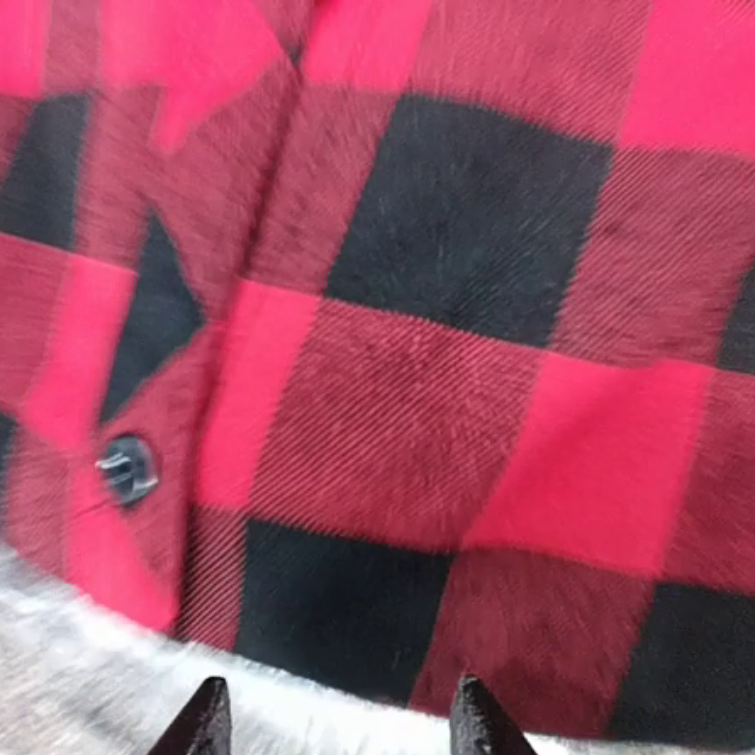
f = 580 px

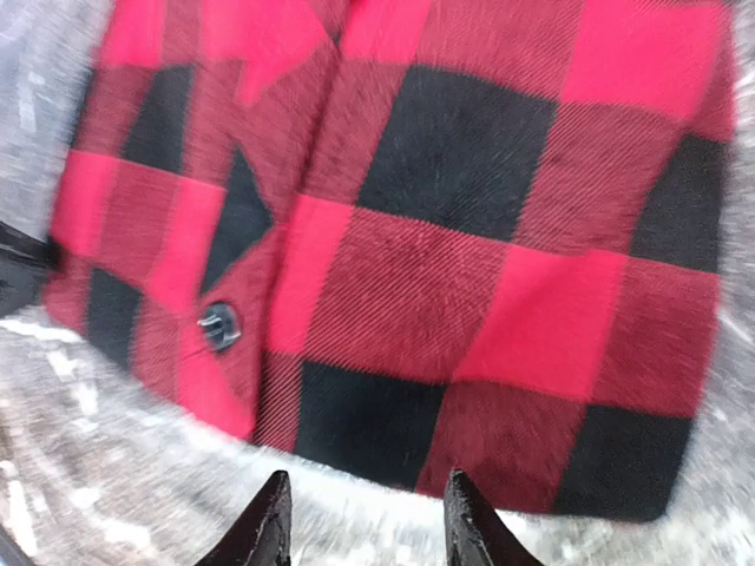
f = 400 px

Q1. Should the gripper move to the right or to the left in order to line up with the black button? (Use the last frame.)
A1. Left.

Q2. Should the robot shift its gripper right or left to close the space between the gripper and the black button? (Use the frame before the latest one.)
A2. Left.

